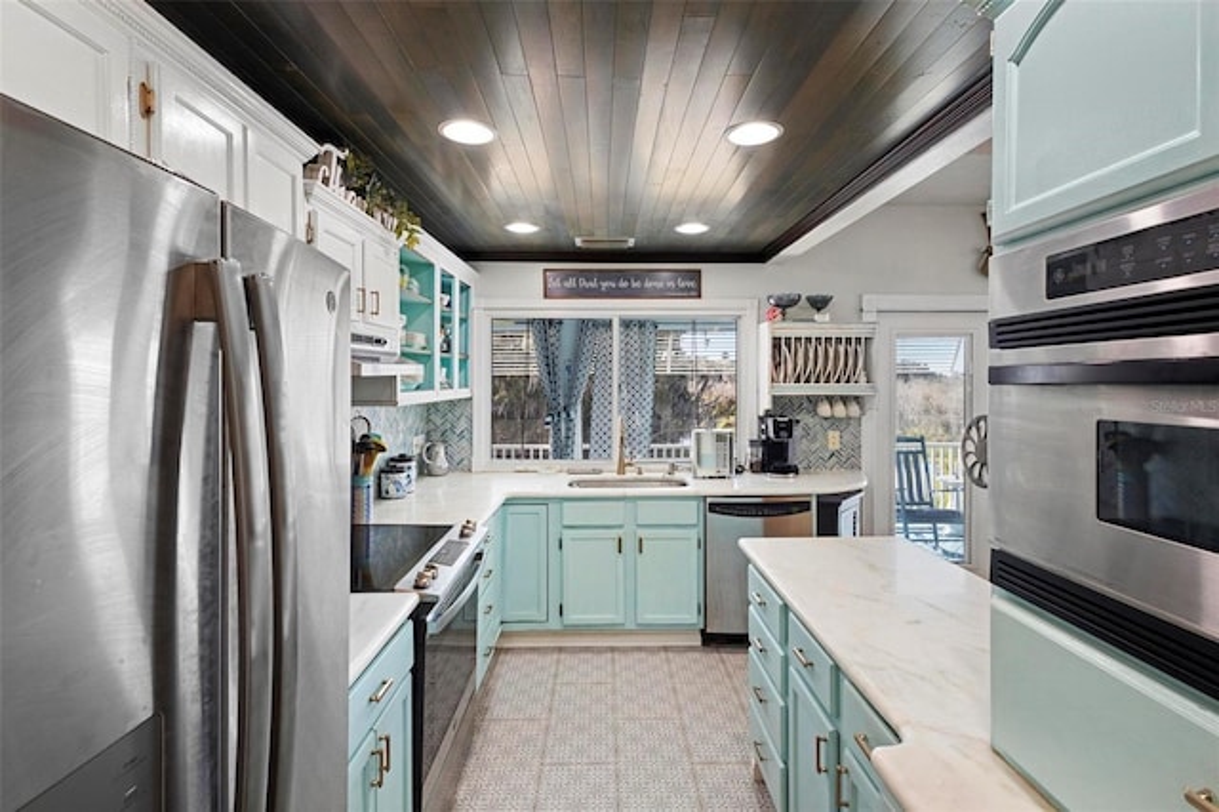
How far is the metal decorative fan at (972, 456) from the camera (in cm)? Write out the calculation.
Edges: (977, 415), (977, 487)
Real size ≈ 22.0 cm
Apparent size = 487 - 415 = 72 px
Focal length ≈ 640 px
Distance from the camera = focal length · real size / apparent size = 640 · 22.0 / 72 = 195.6 cm
